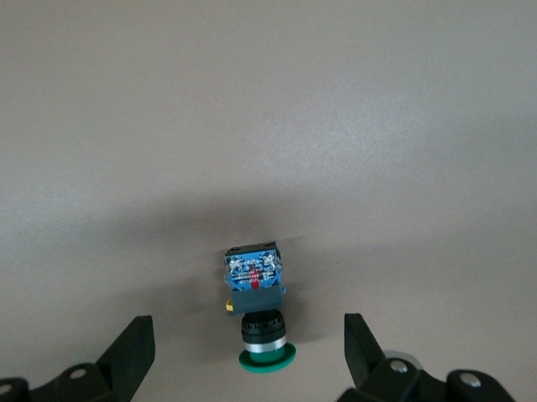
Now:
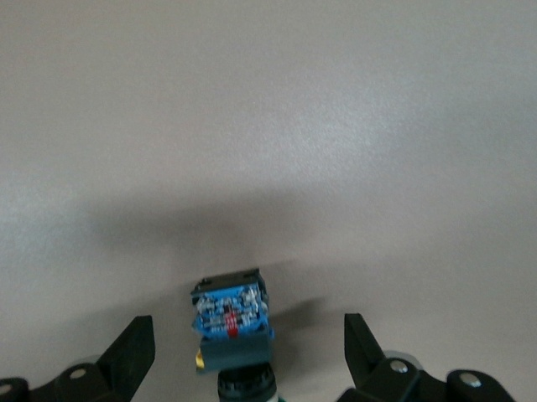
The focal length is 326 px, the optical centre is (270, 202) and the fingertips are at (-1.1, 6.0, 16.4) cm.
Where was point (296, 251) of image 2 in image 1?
[306, 230]
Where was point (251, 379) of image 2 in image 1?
[267, 321]
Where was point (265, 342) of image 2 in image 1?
[279, 294]
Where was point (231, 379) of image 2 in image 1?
[252, 321]
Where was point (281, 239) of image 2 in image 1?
[293, 220]
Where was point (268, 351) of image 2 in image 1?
[280, 301]
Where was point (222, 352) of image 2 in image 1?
[247, 299]
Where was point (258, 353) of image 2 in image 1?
[273, 302]
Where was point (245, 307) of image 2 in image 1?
[265, 267]
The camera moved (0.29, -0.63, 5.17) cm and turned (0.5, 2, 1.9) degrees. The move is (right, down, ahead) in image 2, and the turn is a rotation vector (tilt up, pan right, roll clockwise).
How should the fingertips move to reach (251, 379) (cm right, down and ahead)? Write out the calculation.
Match in image 1: (267, 321)
Lens distortion: small
With the camera's turn undone = (267, 321) rotated by (-0.5, -2, -1.9) degrees = (260, 325)
Disparity in y = 325 - 379 = -54 px
Pixels from centre = 325 - 202 = 123 px
Depth = (focal length · move down - pixels from centre · move ahead) / disparity = (326 · (-0.63) - 123 · 5.17) / (-54) = (-205.38 - 635.91) / (-54) = -841.29 / (-54) = 15.6 cm
Right of the camera = (x - centre x) · depth / focal length = (251 - 270) · 15.6 / 326 = -0.9 cm
Down from the camera = (y - centre y) · depth / focal length = (379 - 202) · 15.6 / 326 = 8.5 cm
From the fingertips = (right, down, depth) - fingertips = (-0.9, 8.5, 15.6) - (-1.1, 6.0, 16.4) = (0.2, 2.5, -0.8) cm
If I closed now, would that point be between the fingertips? no
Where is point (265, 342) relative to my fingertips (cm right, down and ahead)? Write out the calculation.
Match in image 1: (279, 294)
Lens distortion: small
With the camera's turn undone = (279, 294) rotated by (-0.5, -2, -1.9) degrees = (271, 297)
Disparity in y = 297 - 342 = -45 px
Pixels from centre = 297 - 202 = 95 px
Depth = (focal length · move down - pixels from centre · move ahead) / disparity = (326 · (-0.63) - 95 · 5.17) / (-45) = (-205.38 - 491.15) / (-45) = -696.53 / (-45) = 15.5 cm
Right of the camera = (x - centre x) · depth / focal length = (265 - 270) · 15.5 / 326 = -0.2 cm
Down from the camera = (y - centre y) · depth / focal length = (342 - 202) · 15.5 / 326 = 6.7 cm
From the fingertips = (right, down, depth) - fingertips = (-0.2, 6.7, 15.5) - (-1.1, 6.0, 16.4) = (0.9, 0.7, -0.9) cm
If I closed now, would that point be between the fingertips? yes
